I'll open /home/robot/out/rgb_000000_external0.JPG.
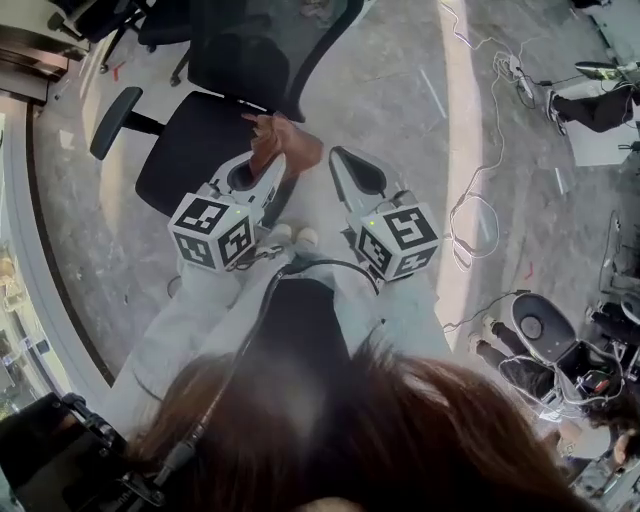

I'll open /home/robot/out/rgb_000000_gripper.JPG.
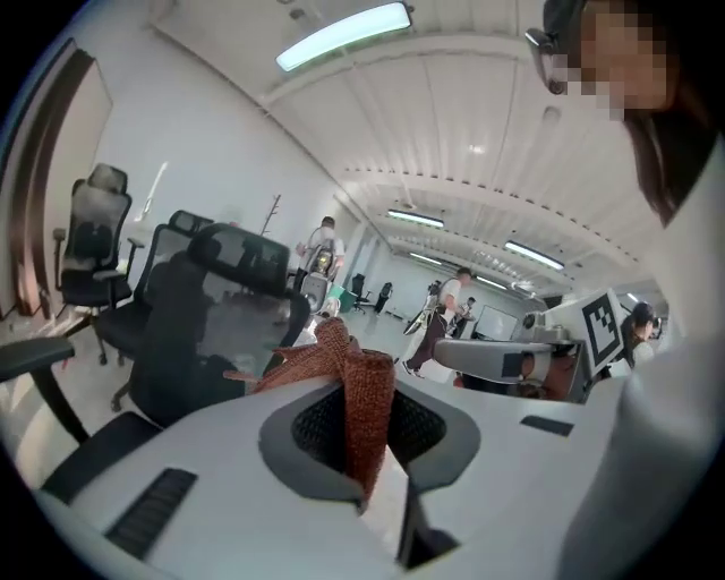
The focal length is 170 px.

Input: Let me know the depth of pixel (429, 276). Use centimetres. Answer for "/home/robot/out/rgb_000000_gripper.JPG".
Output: roughly 477 centimeters
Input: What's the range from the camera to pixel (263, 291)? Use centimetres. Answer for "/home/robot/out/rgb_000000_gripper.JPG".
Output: roughly 51 centimeters
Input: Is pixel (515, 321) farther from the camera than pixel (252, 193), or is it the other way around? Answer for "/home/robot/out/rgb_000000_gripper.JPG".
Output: pixel (515, 321)
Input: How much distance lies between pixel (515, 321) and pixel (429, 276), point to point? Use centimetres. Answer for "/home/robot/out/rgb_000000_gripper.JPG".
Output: roughly 313 centimeters
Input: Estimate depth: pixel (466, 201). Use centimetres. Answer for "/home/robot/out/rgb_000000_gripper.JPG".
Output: roughly 250 centimeters
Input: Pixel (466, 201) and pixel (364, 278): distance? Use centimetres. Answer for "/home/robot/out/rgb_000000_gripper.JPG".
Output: roughly 342 centimeters
